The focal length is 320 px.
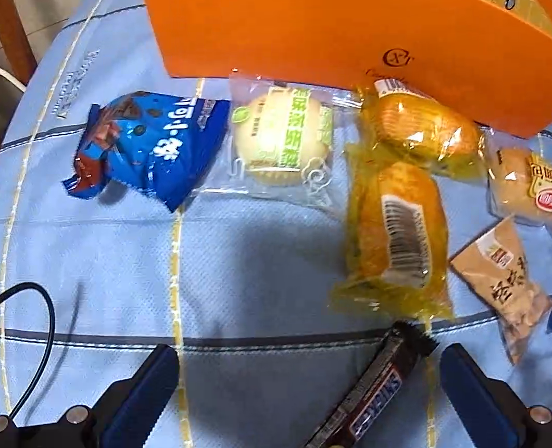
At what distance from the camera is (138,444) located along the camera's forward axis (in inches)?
2.71

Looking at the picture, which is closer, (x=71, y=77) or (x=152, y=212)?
(x=152, y=212)

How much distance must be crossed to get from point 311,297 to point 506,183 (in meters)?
0.17

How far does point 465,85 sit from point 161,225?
0.24 m

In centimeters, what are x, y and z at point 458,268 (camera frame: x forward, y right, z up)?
(17.8, 11.5, -2.6)

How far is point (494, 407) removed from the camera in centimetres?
5.8

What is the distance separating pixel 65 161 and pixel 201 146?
0.12 metres

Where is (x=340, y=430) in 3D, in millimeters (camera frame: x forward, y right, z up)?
(148, 34, -113)

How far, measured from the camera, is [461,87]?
0.20m

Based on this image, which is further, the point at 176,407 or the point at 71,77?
the point at 71,77

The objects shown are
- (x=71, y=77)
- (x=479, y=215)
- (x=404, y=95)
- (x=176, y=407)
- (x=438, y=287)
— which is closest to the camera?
(x=438, y=287)

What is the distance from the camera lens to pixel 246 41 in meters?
0.20

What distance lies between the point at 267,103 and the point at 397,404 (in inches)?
7.90

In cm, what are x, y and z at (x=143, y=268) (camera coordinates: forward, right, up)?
(19.0, -8.4, -2.6)

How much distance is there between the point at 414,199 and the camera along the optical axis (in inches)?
6.51

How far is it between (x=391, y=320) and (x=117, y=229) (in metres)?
0.19

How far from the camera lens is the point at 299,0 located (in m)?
0.16

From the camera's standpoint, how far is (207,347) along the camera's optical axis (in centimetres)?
17.7

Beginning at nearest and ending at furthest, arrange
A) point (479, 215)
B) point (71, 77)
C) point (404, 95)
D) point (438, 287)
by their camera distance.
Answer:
point (438, 287)
point (404, 95)
point (479, 215)
point (71, 77)

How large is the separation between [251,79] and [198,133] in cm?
7.4

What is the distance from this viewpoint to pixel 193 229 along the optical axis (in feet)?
0.65

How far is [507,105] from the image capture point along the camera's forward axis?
200 millimetres

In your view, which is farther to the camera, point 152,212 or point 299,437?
point 152,212
